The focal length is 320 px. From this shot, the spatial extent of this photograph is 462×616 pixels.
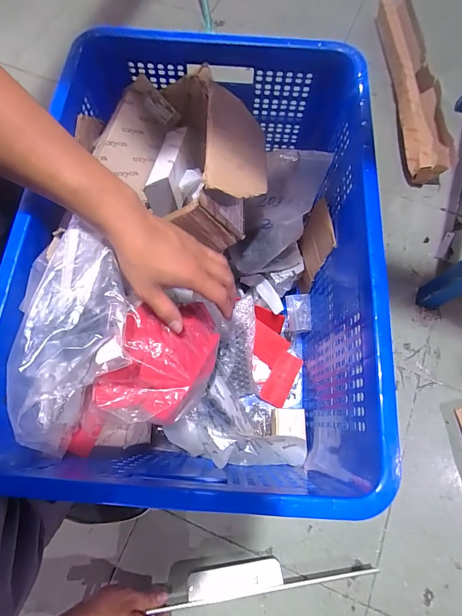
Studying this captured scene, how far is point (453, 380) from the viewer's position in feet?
2.053

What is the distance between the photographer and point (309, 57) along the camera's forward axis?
47.3 cm

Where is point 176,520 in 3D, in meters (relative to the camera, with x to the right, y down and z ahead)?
(-0.095, 0.368, 0.535)

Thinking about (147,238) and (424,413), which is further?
(424,413)

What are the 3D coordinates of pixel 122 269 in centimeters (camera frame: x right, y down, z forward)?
(-12.2, -4.3, 35.7)

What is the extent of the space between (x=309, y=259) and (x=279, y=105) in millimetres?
264

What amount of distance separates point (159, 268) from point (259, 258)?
240 mm

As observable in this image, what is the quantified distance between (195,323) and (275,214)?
8.92 inches

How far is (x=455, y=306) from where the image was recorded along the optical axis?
0.686 meters

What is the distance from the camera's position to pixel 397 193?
77.9cm

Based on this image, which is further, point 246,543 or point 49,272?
point 246,543

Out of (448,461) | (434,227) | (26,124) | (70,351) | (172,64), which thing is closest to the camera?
(26,124)

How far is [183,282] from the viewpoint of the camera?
0.367m

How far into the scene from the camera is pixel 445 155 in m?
0.747

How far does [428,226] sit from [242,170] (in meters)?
0.529

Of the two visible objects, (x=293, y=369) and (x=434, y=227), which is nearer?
(x=293, y=369)

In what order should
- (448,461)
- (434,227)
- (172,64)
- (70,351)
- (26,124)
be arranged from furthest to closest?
(434,227)
(448,461)
(172,64)
(70,351)
(26,124)

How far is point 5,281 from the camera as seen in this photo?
0.338 meters

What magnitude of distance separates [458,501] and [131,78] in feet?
3.007

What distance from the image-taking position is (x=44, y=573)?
50.0 centimetres

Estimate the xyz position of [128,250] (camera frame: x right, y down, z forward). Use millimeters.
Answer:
(-111, -61, 344)

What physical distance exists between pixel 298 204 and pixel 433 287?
1.086ft

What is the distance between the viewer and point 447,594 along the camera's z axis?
1.667 feet
